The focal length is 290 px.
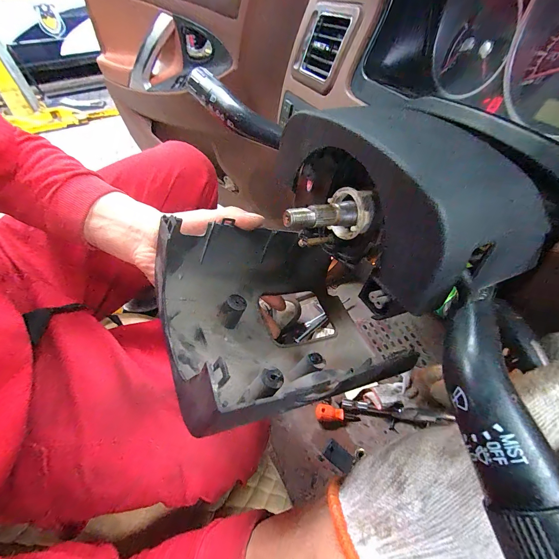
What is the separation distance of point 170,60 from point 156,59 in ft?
0.20

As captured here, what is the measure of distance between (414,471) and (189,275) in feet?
0.77

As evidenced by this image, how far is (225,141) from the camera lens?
85.3cm

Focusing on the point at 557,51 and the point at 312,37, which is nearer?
the point at 557,51

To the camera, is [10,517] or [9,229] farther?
[9,229]

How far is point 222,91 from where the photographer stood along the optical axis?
26.0cm

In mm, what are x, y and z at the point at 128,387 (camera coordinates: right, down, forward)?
(-151, 108, 289)

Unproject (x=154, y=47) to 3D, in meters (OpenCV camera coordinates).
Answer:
(-0.357, -0.662, 0.826)

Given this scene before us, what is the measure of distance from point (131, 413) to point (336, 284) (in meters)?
0.26

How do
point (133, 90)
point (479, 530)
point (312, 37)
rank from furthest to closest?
1. point (133, 90)
2. point (312, 37)
3. point (479, 530)

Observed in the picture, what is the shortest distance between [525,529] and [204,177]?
532mm

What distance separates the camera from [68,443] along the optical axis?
27.6 cm

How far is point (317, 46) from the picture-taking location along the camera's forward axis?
0.35 metres

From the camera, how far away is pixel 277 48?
68.4 cm

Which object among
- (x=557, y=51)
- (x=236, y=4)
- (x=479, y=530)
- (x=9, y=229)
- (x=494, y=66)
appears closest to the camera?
(x=479, y=530)

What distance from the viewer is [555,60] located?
233 mm

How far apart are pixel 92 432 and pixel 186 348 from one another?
13.6 centimetres

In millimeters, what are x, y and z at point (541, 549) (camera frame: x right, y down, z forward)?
(76, 78, 84)

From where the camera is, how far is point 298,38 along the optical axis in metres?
0.39

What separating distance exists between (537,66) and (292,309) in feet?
1.93

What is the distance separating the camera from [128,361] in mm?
310

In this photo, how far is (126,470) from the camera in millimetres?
258

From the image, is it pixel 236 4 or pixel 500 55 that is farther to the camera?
pixel 236 4
